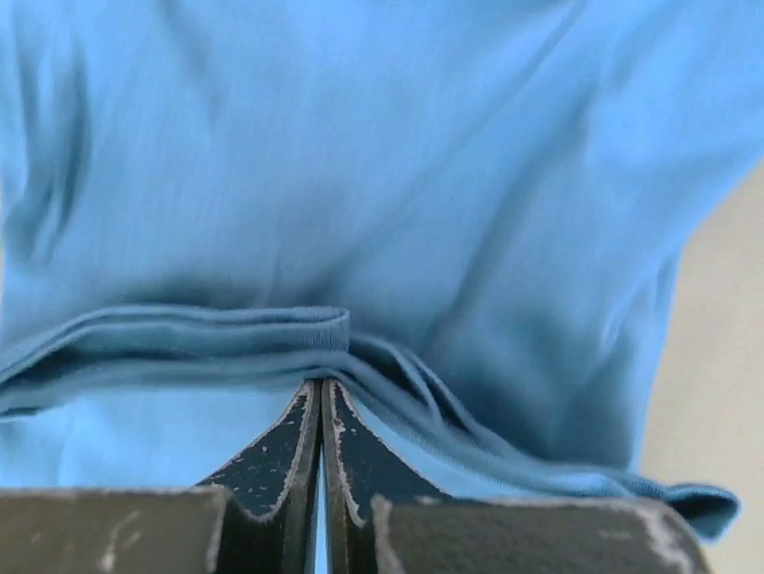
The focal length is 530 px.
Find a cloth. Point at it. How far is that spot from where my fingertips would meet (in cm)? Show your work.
Where the fingertips would meet: pixel (321, 389), depth ≈ 14.9 cm
Cloth: pixel (429, 200), depth ≈ 16.3 cm
Ahead = object depth − fingertip depth = 16.3 − 14.9 = 1.4 cm
Right of the fingertips ≈ 3.3 cm
Down from the fingertips ≈ -5.7 cm
Distance = √(ahead² + right² + down²) = √(1.4² + 3.3² + (-5.7)²) = 6.7 cm
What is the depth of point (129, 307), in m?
0.17
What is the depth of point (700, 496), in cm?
16.6
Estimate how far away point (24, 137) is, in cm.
16.4
